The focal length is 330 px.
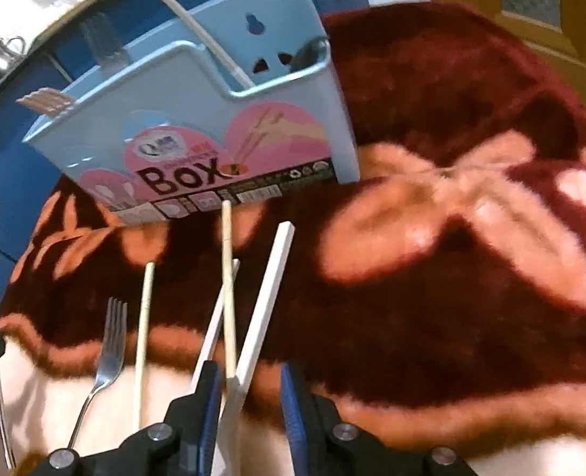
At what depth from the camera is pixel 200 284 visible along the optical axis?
171 millimetres

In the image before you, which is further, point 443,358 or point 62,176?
point 62,176

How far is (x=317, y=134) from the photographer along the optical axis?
16.2 centimetres

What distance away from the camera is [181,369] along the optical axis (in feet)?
0.472

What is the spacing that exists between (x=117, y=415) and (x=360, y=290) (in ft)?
0.467

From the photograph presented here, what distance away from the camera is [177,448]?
0.064 m

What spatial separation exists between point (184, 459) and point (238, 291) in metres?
0.102

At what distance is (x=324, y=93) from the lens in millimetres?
145

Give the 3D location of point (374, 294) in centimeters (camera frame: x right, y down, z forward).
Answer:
(3.5, 2.3, 13.7)

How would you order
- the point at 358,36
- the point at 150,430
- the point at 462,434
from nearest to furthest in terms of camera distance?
the point at 150,430
the point at 462,434
the point at 358,36

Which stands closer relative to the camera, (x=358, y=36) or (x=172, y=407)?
(x=172, y=407)

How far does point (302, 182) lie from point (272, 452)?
0.463 ft

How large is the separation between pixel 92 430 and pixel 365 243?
181 mm

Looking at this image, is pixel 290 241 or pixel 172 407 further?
pixel 290 241

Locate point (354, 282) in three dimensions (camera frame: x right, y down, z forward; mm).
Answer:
(27, 19, 143)

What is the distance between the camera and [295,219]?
177mm

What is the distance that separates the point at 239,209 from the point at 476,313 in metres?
0.142

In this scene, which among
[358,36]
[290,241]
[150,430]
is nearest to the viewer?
[150,430]

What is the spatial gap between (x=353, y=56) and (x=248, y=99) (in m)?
0.185

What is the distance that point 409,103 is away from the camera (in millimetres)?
210

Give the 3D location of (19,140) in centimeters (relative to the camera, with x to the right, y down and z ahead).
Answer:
(-53.8, -22.9, 47.7)

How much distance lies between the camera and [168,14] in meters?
0.630

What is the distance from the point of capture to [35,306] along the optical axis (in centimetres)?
22.3
